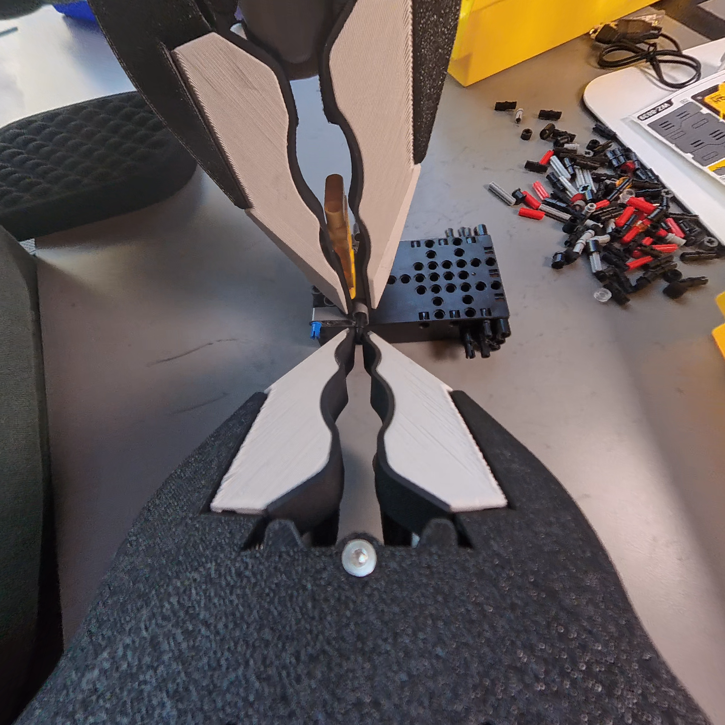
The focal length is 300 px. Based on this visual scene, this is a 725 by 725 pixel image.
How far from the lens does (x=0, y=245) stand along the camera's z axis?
0.657ft

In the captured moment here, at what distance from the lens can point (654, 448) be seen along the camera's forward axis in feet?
0.51

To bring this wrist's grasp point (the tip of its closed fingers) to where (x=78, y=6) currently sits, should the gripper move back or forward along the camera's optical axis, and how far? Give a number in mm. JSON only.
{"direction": "forward", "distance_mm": 186}

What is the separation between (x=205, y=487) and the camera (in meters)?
0.07

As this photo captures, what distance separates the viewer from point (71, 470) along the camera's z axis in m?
0.17

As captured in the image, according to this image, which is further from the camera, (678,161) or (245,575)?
(678,161)

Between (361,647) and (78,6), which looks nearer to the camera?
(361,647)

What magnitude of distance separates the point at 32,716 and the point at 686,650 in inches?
8.28

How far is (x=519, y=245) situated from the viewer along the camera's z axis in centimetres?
20.3

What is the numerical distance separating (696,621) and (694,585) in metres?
0.01

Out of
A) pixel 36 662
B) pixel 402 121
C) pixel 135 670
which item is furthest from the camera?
pixel 36 662

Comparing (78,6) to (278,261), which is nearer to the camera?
(278,261)

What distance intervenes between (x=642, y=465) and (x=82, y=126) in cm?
45.6

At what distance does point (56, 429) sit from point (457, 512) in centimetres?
23.5

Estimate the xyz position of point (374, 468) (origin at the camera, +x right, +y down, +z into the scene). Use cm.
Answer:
(0.6, 5.6, 16.0)

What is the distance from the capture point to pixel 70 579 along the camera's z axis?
153 mm

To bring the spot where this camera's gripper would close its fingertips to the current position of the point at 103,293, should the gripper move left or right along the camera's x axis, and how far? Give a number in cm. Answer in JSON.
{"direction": "left", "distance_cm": 18.3}

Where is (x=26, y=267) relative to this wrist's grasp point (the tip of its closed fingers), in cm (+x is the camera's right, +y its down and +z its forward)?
(-24.1, -5.3, 6.5)

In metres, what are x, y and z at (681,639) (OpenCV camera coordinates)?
(0.134, 0.116, 0.127)

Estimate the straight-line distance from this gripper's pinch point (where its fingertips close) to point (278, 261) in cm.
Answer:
10.2

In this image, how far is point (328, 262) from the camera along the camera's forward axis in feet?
0.41

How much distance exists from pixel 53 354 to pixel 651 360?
0.36 metres

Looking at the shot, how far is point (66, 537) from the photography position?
0.527 ft

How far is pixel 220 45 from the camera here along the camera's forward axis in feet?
0.26

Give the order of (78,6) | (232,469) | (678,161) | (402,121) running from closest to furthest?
(232,469) → (402,121) → (678,161) → (78,6)

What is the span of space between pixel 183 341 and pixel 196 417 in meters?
0.05

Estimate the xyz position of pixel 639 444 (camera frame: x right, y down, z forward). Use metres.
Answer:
(0.142, 0.042, 0.155)
